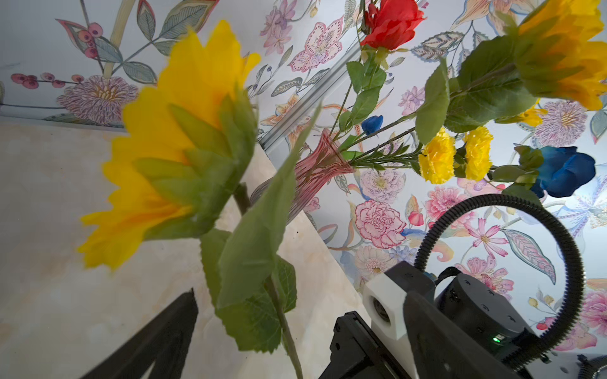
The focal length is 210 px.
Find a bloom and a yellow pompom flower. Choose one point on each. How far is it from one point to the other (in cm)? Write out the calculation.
Bloom: pixel (95, 100), depth ≈ 28.0 cm
Yellow pompom flower: pixel (435, 158), depth ≈ 26.3 cm
Gap across the image ≈ 44.3 cm
Depth gap = 28.0 − 26.3 = 1.7 cm
Total distance = √(gap across the image² + depth gap²) = √(44.3² + 1.7²) = 44.3 cm
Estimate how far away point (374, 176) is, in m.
0.66
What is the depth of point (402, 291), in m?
0.15
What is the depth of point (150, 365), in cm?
6.9
